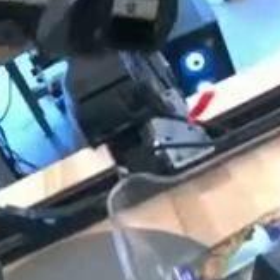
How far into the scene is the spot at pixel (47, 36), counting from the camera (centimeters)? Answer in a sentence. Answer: In this image, the depth of the spot at pixel (47, 36) is roughly 26.2 cm.
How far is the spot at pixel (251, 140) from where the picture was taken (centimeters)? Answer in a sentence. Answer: The camera sees the spot at pixel (251, 140) at a depth of 65.7 cm.
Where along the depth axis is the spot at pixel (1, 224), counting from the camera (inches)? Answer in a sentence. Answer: The depth of the spot at pixel (1, 224) is 25.1 in.
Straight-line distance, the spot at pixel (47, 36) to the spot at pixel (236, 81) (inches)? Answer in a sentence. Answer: Going straight from the spot at pixel (47, 36) to the spot at pixel (236, 81) covers 22.4 in.
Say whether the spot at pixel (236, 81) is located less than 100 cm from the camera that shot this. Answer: yes
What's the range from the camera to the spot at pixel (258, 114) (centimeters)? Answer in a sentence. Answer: The z-distance from the camera to the spot at pixel (258, 114) is 69.1 cm.
